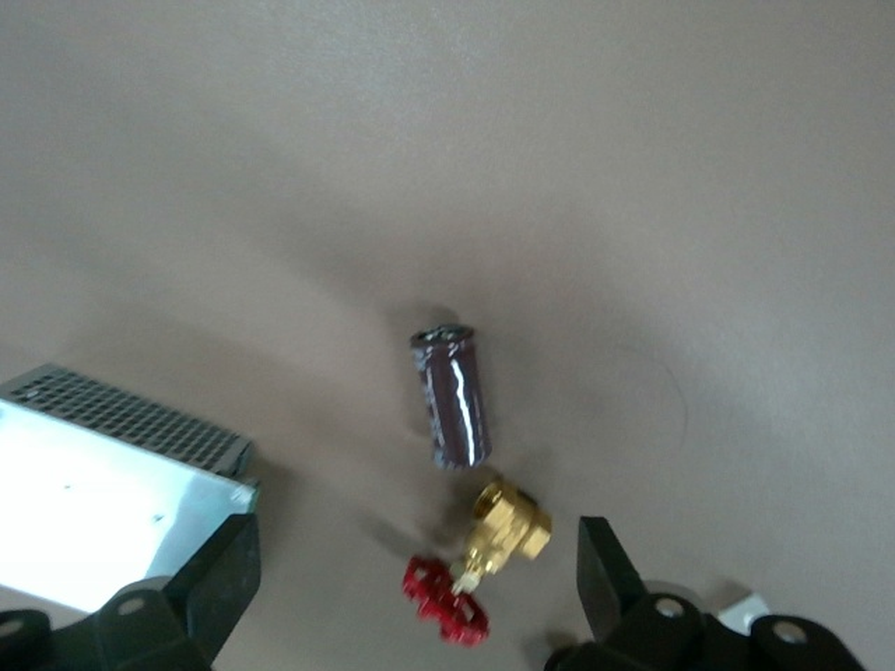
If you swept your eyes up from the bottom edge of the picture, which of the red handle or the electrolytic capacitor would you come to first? the red handle
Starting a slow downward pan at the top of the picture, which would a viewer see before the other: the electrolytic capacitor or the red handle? the electrolytic capacitor
